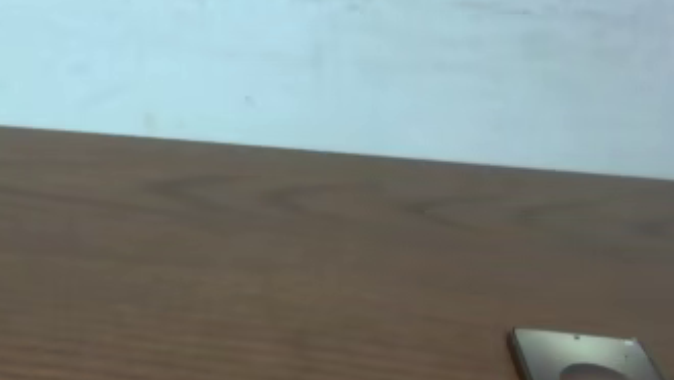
greater camera distance (the point at (419, 186), the point at (123, 350)) = point at (419, 186)
the point at (74, 307) observed depth (centimeters) = 36.4
the point at (246, 256) camera distance (centimeters) = 44.5
viewer distance to the point at (76, 313) (centimeters) = 36.1
the point at (107, 84) depth (from camera) (centimeters) = 56.5
the point at (513, 3) observed depth (centimeters) = 58.7
